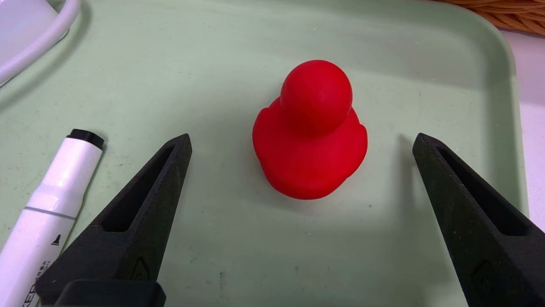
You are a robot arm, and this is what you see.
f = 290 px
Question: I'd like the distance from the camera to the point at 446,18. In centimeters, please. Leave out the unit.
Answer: 15.1

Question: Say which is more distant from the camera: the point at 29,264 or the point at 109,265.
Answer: point at 29,264

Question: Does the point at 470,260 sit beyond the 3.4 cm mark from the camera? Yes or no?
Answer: yes

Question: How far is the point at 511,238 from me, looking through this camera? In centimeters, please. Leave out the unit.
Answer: 6.9

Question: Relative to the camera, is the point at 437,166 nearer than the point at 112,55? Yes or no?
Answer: yes

